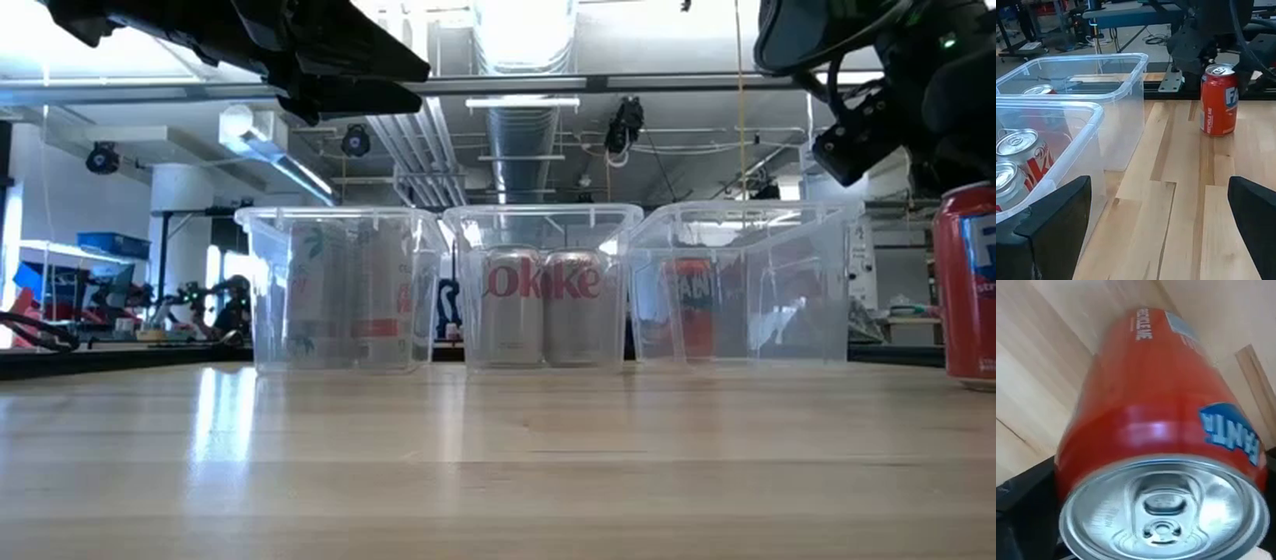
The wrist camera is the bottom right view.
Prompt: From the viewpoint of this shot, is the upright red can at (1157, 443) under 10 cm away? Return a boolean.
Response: true

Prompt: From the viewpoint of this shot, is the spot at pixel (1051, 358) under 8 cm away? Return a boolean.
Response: false

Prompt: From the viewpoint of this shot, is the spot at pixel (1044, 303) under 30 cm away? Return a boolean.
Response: true

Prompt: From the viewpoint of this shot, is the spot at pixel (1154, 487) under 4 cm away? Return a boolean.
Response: false

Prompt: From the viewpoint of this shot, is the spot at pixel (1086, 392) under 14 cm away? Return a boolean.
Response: true

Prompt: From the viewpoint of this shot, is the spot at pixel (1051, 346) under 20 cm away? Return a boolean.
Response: true

